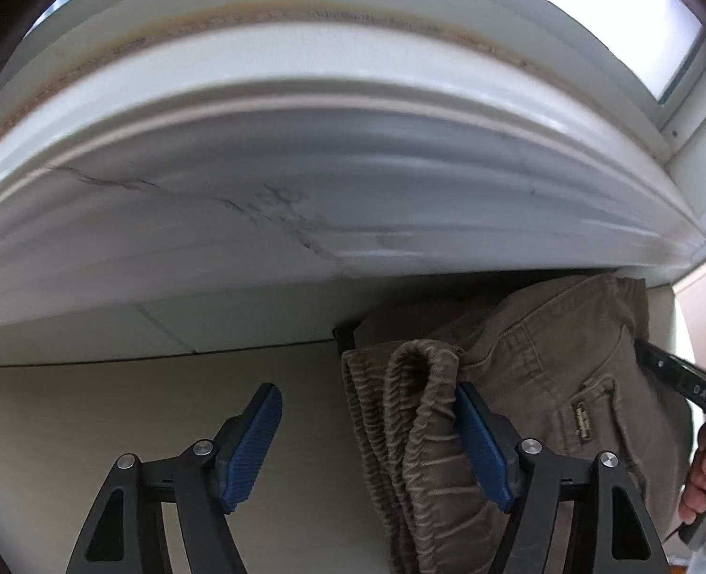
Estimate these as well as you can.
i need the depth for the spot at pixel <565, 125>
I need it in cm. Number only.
7.5
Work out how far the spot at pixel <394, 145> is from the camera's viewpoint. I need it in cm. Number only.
7.4
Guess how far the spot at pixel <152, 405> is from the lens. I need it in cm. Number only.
18.5
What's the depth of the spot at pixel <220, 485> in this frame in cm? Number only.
5.9
